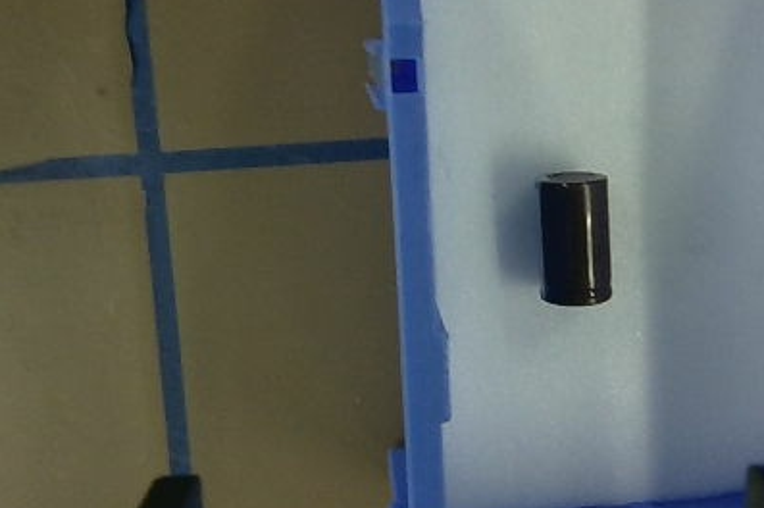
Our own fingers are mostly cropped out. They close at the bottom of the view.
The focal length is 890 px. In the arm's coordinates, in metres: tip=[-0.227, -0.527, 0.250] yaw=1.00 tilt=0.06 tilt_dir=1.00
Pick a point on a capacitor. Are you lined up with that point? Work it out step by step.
Capacitor: at (574, 199)
Spot straight below the gripper: (415, 302)
Offset right in the image ≈ 0.074 m
Offset up in the image ≈ 0.020 m
Image right, in the arm's axes = (cos(yaw), sin(yaw)) = (cos(1.00), sin(1.00)) = (0.540, 0.841)
Image up, in the arm's axes = (-sin(yaw), cos(yaw)) = (-0.841, 0.540)
Move = offset right * image right + offset up * image up = 0.074 * (0.540, 0.841) + 0.020 * (-0.841, 0.540) = (0.023, 0.073) m
New position = tip + move = (-0.227, -0.527) + (0.023, 0.073) = (-0.204, -0.454) m
Distance to move = sqrt(0.023^2 + 0.073^2) = 0.077 m
Lined up (within 0.02 m)? 0.077 >= 0.02, so no
